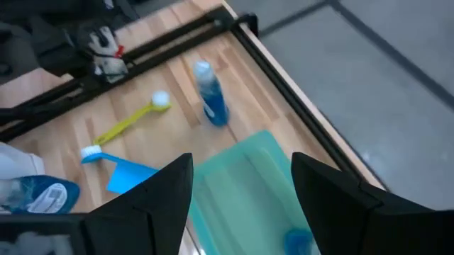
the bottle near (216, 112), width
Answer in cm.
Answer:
3.6 centimeters
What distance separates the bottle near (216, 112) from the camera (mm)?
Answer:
440 millimeters
